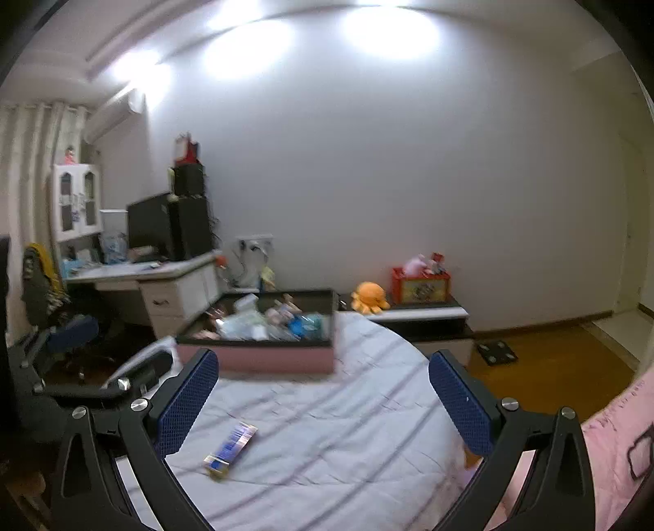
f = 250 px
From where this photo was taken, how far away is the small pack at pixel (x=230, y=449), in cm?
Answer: 21.4 centimetres
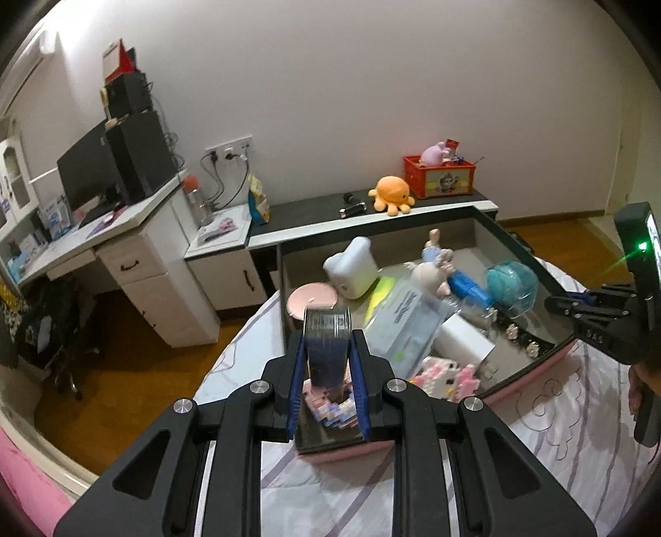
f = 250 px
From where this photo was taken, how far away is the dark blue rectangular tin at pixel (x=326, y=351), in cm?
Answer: 11.0 centimetres
